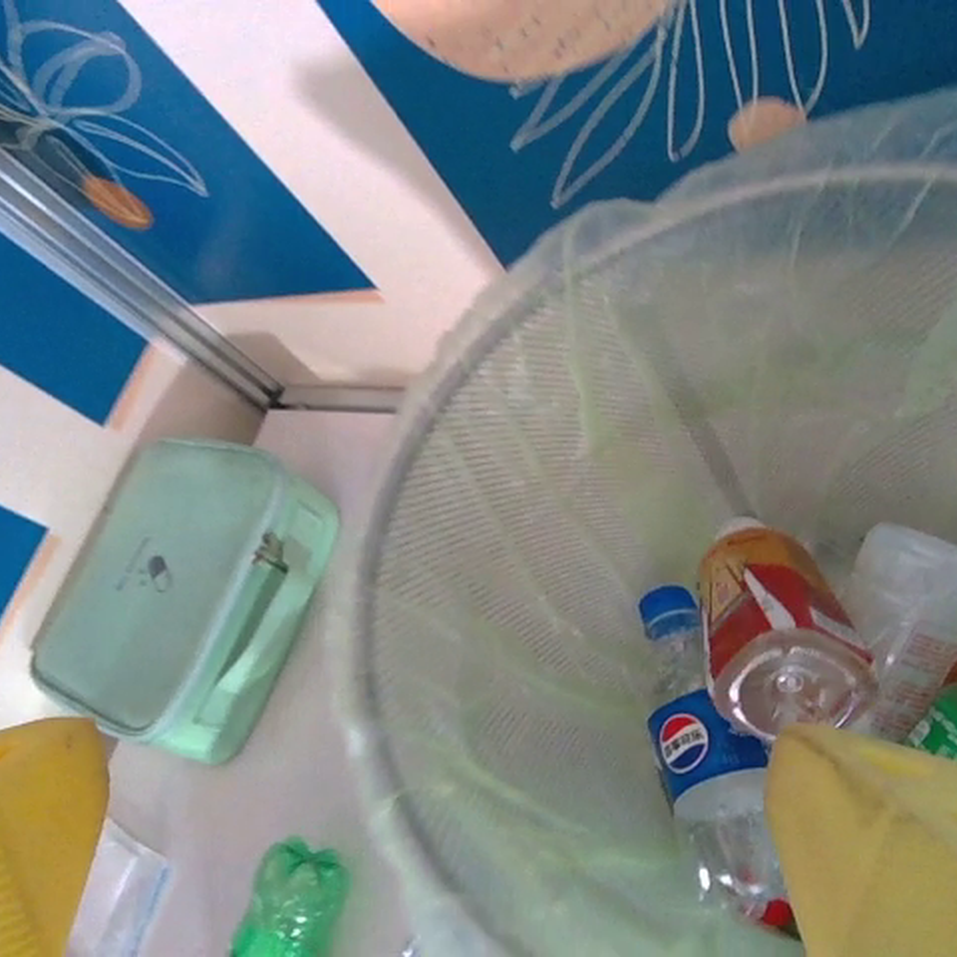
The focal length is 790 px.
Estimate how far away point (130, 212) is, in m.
0.646
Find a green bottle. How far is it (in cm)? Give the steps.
Location: (302, 886)
Edge pixels: (253, 893), (336, 921)
Apparent size = √((336 - 253)² + (921 - 893)²) = 88 px
Actual size ≈ 5.8 cm
Depth = focal length · actual size / apparent size = 790 · 5.8 / 88 = 52.1 cm
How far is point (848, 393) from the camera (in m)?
0.325
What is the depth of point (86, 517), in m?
0.752
